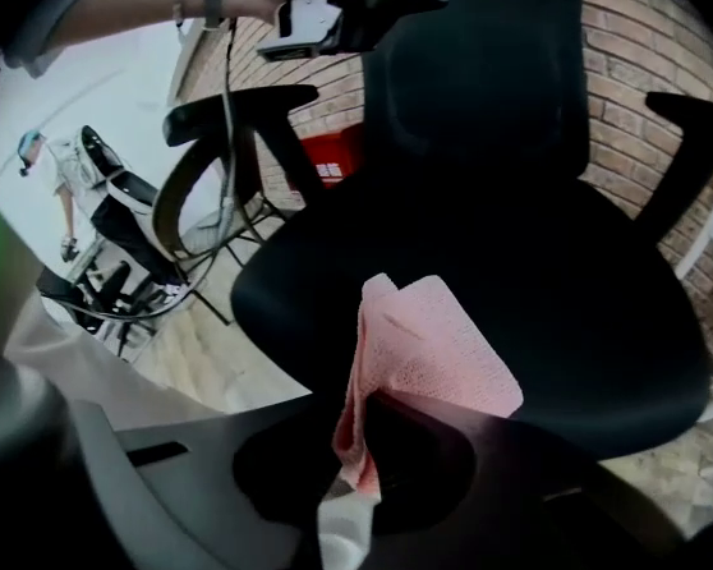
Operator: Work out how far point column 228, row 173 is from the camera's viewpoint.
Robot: About 0.468 meters.
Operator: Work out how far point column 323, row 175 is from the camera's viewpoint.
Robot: About 0.678 meters.
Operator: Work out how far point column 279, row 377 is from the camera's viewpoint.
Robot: About 0.617 meters.
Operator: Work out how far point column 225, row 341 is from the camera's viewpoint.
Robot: About 0.791 meters.
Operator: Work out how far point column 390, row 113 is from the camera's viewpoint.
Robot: About 0.330 meters.
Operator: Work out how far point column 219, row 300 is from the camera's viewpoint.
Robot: About 1.034 meters.
